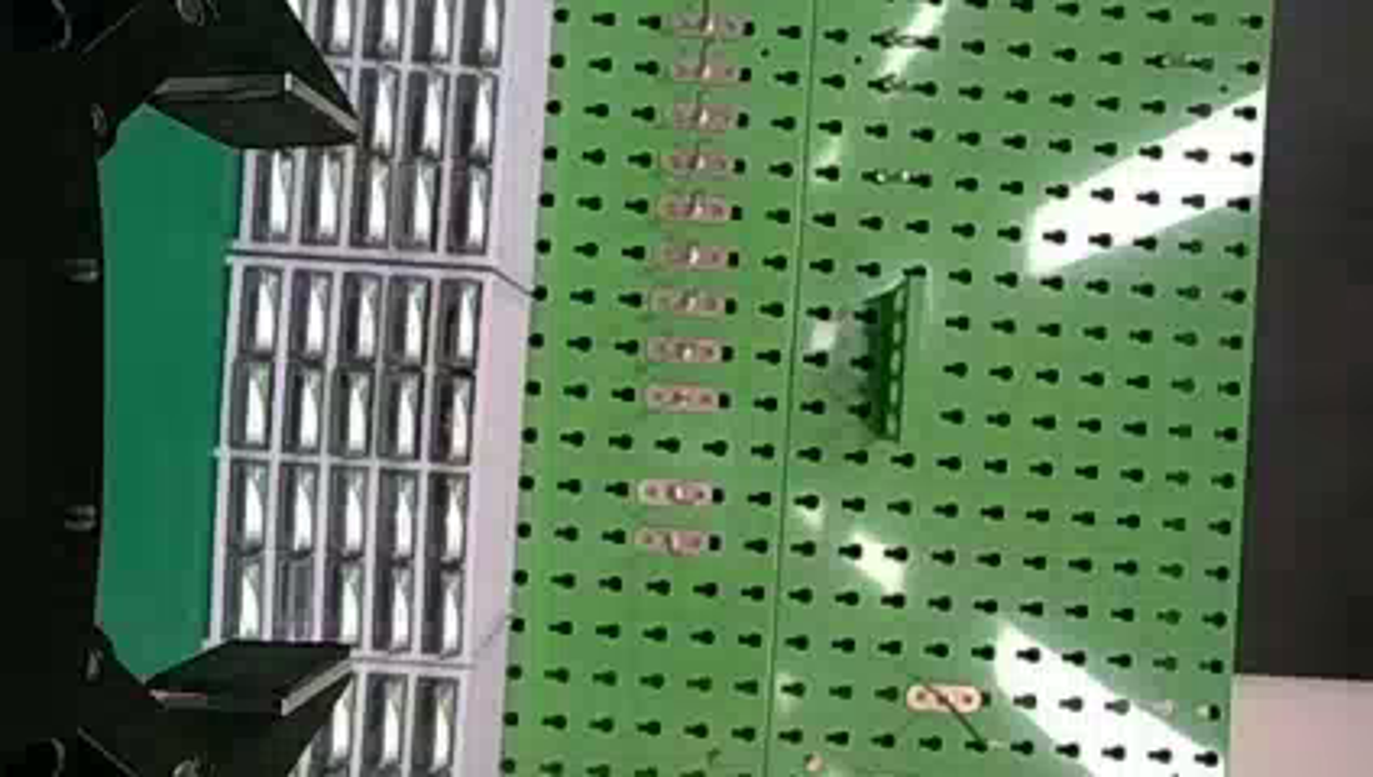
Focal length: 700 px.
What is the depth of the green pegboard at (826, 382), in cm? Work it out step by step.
Actual size ≈ 76.3 cm
Opposite edges: (533, 366), (1244, 406)
Size in pixels = √((1244 - 533)² + (406 - 366)²) = 712 px
Distance = focal length · actual size / size in pixels = 700 · 76.3 / 712 = 75.0 cm
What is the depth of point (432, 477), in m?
0.580
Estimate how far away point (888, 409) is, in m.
0.700
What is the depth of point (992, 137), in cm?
74.5
